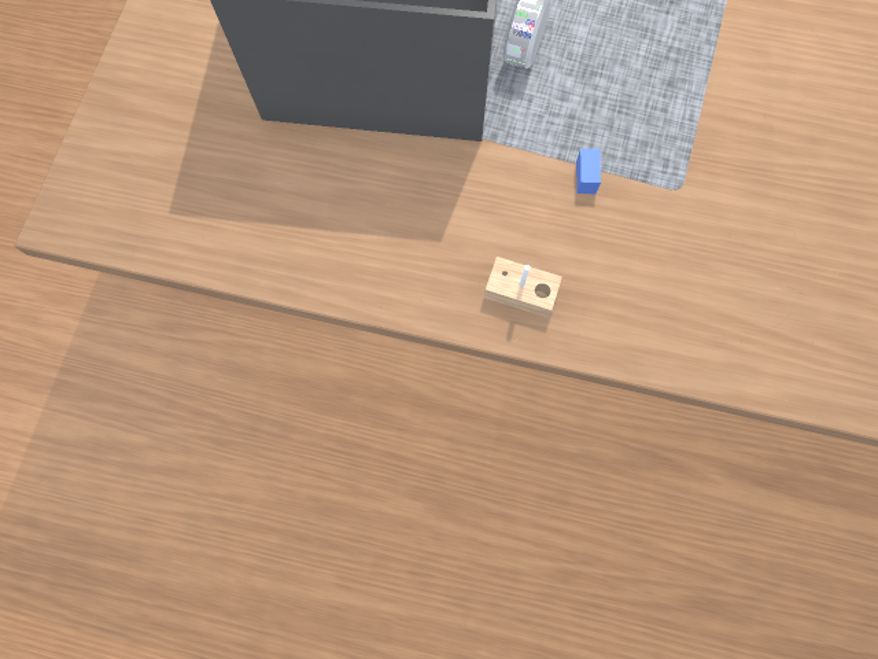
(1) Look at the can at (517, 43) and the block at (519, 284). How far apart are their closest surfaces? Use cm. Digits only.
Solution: 25.4
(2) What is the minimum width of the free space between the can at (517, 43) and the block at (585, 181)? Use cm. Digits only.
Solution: 12.9
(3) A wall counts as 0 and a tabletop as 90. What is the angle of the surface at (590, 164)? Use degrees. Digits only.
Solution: 90
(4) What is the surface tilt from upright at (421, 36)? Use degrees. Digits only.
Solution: 0
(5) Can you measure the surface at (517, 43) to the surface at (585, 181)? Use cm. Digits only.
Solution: 18.6
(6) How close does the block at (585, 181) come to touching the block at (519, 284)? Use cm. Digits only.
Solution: 12.0
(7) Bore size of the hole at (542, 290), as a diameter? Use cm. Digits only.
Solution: 1.8
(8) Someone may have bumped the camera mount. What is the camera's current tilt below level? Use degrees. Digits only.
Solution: 73
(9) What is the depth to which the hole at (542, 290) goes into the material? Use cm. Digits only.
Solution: 2.4
